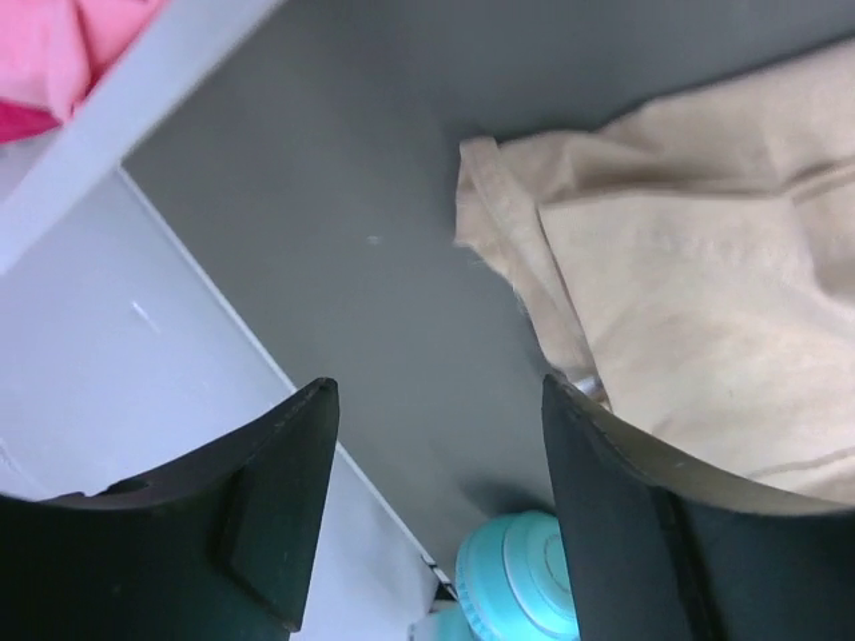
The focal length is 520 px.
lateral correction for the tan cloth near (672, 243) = right
